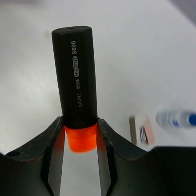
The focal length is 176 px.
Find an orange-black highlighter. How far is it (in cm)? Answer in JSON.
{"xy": [75, 86], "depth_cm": 11.9}
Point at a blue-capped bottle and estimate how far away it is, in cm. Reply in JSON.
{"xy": [186, 119], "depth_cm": 30.0}
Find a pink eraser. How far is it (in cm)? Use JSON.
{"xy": [143, 130], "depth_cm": 34.9}
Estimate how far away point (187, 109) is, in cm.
39.7
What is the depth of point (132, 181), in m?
0.048
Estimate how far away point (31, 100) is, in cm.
34.5
